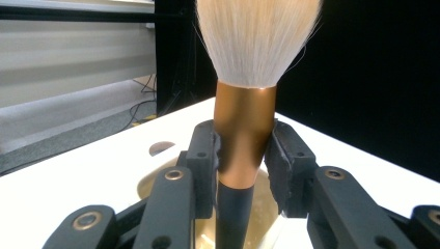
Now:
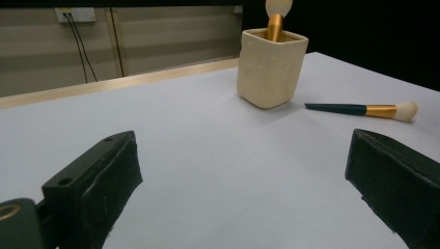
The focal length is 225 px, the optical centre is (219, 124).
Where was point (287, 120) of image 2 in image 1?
out of view
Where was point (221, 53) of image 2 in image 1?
[133, 74]
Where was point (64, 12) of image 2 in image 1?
out of view
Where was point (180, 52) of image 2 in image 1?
[75, 75]
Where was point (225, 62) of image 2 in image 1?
[124, 138]
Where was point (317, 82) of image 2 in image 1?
hidden
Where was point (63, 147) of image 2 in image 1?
out of view
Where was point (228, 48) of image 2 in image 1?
[142, 67]
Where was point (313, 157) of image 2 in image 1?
out of view
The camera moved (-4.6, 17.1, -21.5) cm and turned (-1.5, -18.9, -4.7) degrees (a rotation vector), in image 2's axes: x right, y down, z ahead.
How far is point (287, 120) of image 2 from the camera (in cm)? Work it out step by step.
In image 1: out of view, so can't triangulate
Estimated depth ≈ 34.6 cm
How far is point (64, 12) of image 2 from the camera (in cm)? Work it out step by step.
In image 1: out of view, so can't triangulate
Estimated depth ≈ 111.3 cm
